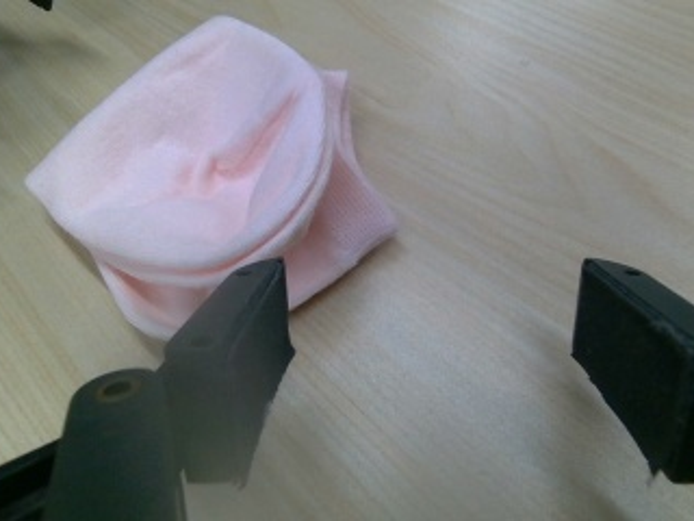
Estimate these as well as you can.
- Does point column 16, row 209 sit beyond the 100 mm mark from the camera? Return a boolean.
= True
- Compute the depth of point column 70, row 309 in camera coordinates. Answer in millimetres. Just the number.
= 142
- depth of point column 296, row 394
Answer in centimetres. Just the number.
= 11.8
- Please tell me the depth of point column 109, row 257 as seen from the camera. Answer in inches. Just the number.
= 4.9
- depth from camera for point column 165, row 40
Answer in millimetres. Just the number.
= 206
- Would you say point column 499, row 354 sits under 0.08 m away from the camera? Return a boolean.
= False
